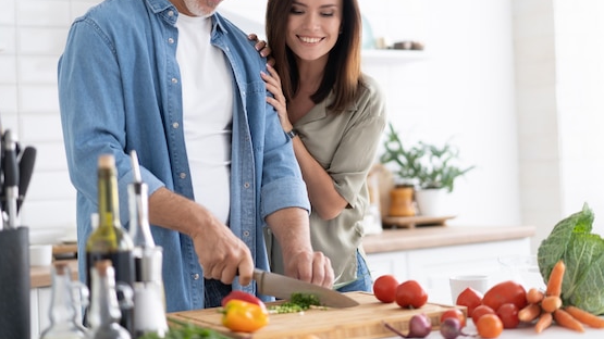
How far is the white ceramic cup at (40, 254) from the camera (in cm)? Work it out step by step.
Edges: (29, 255), (52, 255)
Actual size ≈ 7.6 cm
Apparent size = 52 - 29 = 23 px
Focal length ≈ 950 px
Distance = focal length · actual size / apparent size = 950 · 7.6 / 23 = 313.9 cm
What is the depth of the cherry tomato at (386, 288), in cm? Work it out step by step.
Edges: (386, 274), (386, 303)
Actual size ≈ 5.5 cm
Apparent size = 303 - 274 = 29 px
Distance = focal length · actual size / apparent size = 950 · 5.5 / 29 = 180.2 cm
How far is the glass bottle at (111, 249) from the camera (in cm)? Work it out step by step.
Edges: (101, 155), (132, 335)
Actual size ≈ 25.6 cm
Apparent size = √((132 - 101)² + (335 - 155)²) = 183 px
Distance = focal length · actual size / apparent size = 950 · 25.6 / 183 = 132.9 cm
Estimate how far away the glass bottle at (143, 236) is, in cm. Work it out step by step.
Edges: (134, 150), (148, 333)
Actual size ≈ 25.9 cm
Apparent size = √((148 - 134)² + (333 - 150)²) = 184 px
Distance = focal length · actual size / apparent size = 950 · 25.9 / 184 = 133.7 cm
